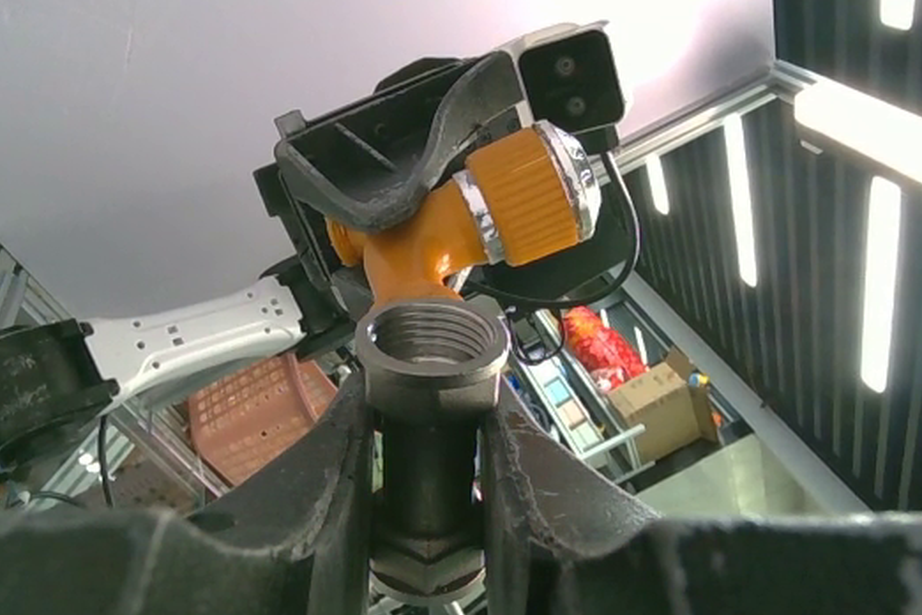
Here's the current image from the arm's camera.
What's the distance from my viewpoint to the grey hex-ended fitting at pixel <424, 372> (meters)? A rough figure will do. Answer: The camera is 0.11 m from the grey hex-ended fitting at pixel <424, 372>.
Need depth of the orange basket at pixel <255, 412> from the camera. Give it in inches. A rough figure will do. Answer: It's roughly 37 in from the lens.
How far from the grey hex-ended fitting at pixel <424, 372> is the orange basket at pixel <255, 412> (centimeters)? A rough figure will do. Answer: Close to 87 cm.
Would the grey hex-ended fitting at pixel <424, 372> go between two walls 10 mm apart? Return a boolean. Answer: False
